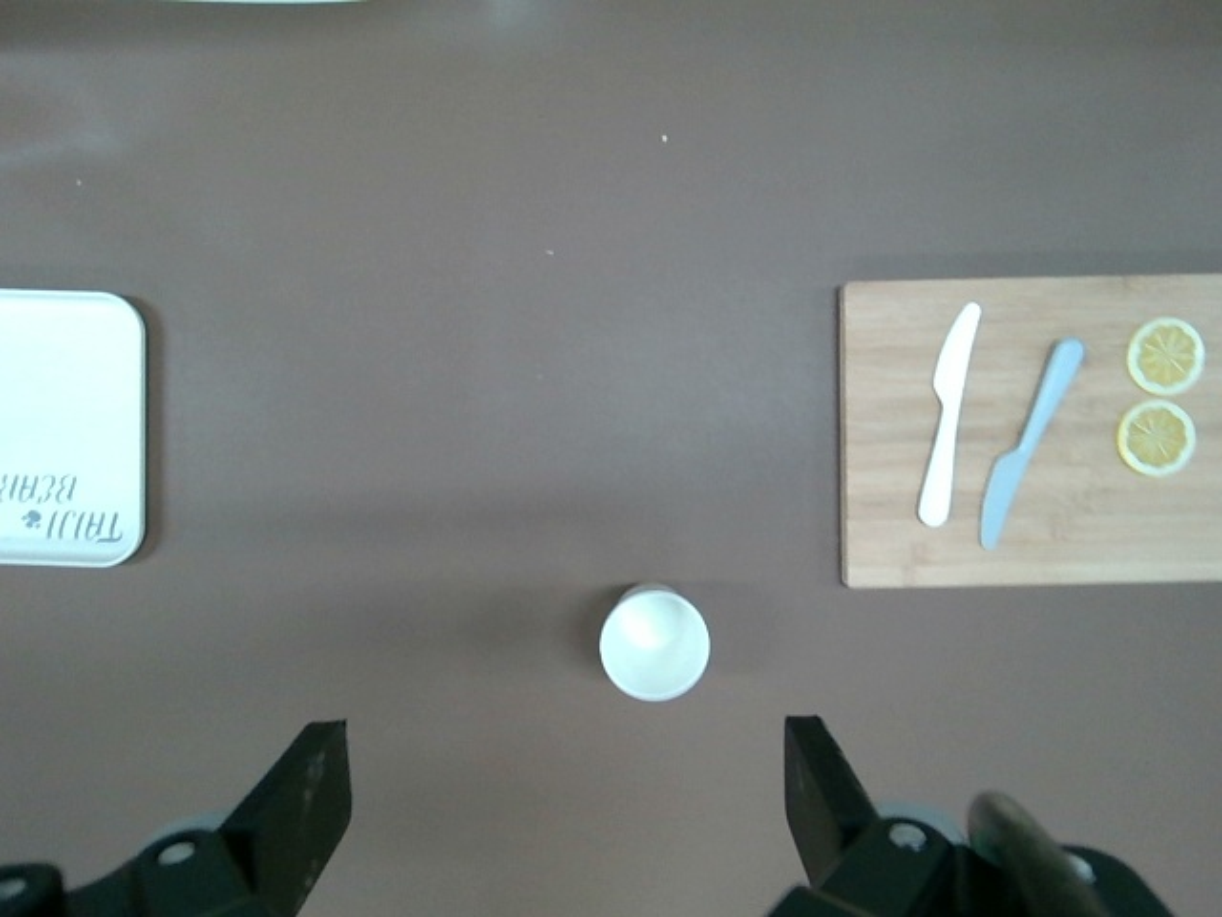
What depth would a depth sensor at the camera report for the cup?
approximately 57 cm

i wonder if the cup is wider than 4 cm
yep

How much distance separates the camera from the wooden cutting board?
approximately 58 cm

